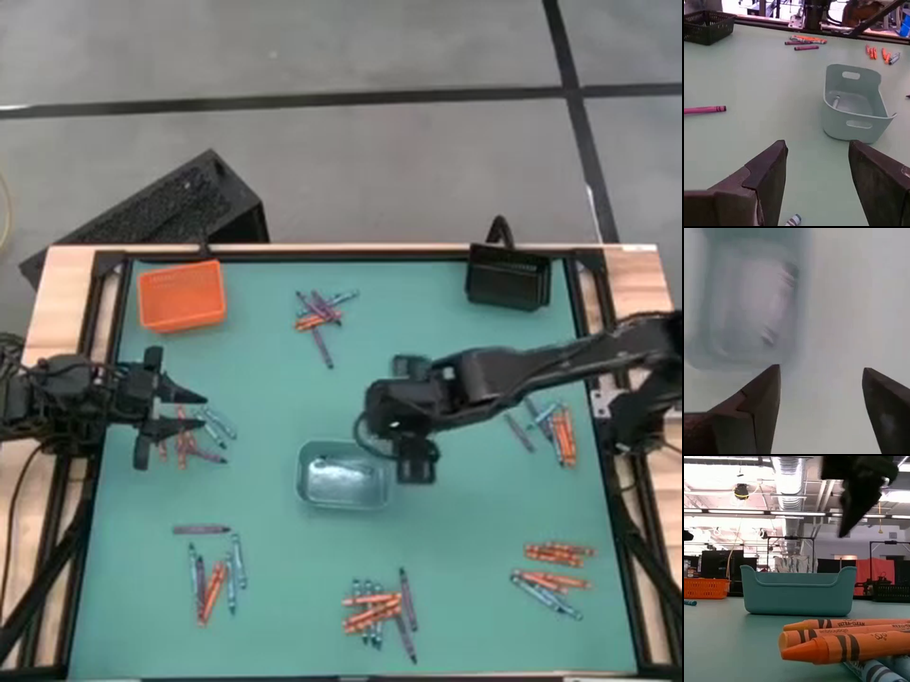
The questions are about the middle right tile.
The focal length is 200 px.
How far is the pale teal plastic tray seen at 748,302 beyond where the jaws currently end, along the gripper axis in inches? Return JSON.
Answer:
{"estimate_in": 5.2}
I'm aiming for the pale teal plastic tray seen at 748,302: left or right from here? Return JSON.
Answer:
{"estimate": "left"}
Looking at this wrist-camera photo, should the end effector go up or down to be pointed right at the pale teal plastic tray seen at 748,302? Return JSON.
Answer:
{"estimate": "up"}
